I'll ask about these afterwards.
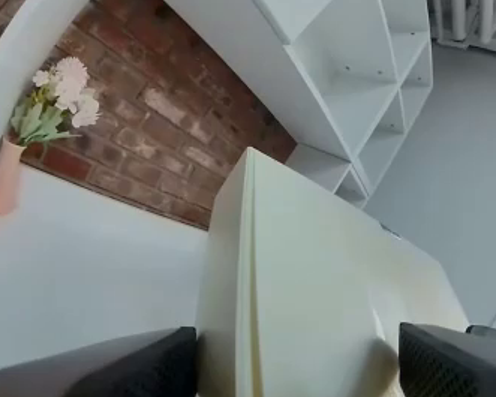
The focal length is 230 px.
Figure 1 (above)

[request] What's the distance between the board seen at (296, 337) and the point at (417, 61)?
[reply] I get 1166 millimeters.
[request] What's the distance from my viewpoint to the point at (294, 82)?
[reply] 441 millimeters from the camera.
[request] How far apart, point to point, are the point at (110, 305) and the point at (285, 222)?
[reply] Best guess: 494 millimeters.
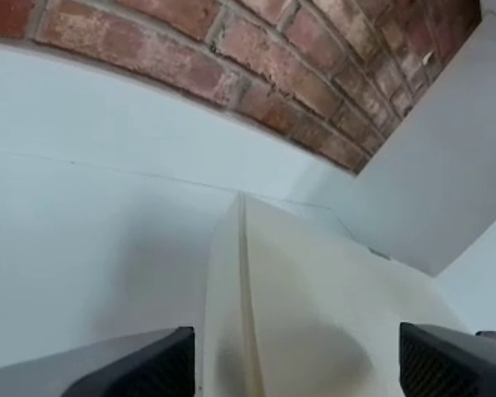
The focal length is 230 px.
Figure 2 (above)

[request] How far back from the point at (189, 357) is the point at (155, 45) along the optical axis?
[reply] That's about 126 millimeters.
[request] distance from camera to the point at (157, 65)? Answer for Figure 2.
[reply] Close to 239 millimeters.
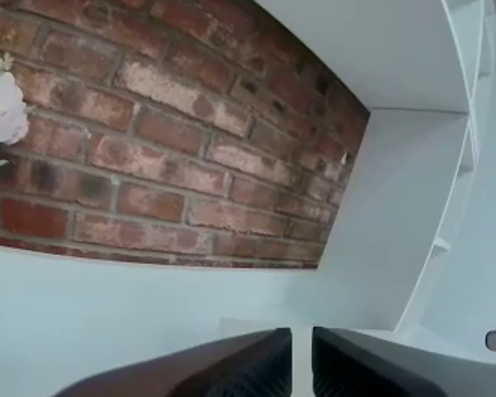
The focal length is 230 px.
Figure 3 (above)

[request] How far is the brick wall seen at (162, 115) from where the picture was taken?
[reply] 356 millimeters from the camera.
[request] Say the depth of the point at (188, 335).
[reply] Somewhere near 353 millimeters.
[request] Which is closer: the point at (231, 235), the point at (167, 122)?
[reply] Going with the point at (167, 122).
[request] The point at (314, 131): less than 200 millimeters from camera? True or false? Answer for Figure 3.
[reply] False.
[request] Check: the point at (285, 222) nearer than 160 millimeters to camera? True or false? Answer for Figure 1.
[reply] True.
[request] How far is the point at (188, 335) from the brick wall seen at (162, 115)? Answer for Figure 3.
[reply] They're about 360 millimeters apart.
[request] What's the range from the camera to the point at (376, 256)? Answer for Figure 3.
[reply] I'd estimate 397 millimeters.
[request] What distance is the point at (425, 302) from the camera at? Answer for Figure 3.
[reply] Approximately 479 millimeters.
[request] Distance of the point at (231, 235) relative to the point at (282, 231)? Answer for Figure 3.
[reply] That's roughly 138 millimeters.
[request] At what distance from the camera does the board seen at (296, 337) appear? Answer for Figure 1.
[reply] 71 millimeters from the camera.
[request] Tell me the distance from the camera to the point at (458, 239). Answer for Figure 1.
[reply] The point at (458, 239) sits about 758 millimeters away.
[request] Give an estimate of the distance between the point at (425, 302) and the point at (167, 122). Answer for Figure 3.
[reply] I'd say 760 millimeters.
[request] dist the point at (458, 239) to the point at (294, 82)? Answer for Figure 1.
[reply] It comes to 1018 millimeters.
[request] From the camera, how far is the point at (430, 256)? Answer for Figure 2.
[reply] 270 millimeters from the camera.
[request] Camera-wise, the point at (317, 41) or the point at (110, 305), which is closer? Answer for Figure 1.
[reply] That's the point at (110, 305).
